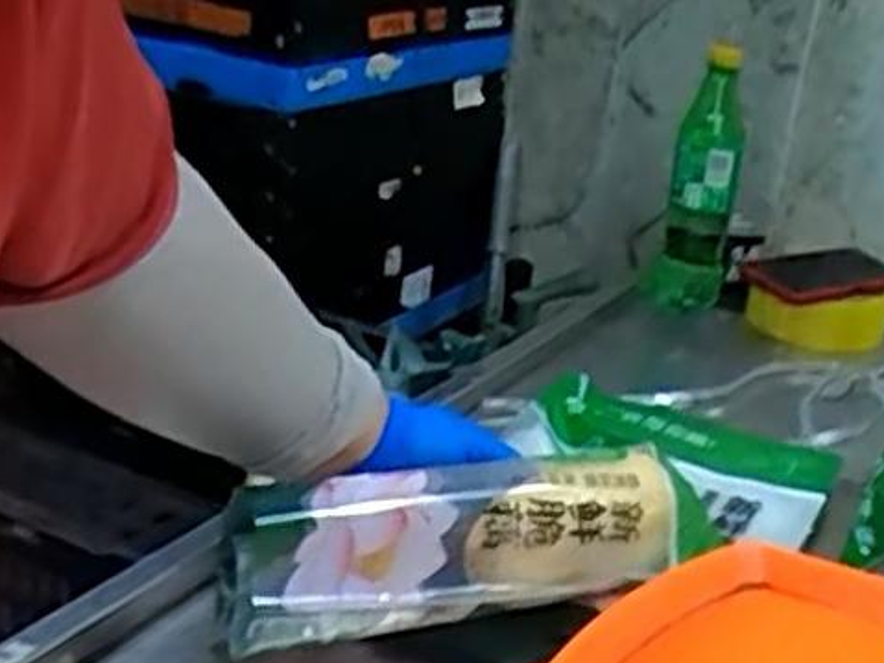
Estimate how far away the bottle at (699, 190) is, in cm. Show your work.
Edges: (739, 45), (675, 307)
Physical span ~ 24.9 cm
Apparent span = sqrt((739 - 675)**2 + (307 - 45)**2) = 270 px
Focal length ~ 1250 px
Depth = focal length * physical span / apparent span = 1250 * 24.9 / 270 = 115.3 cm
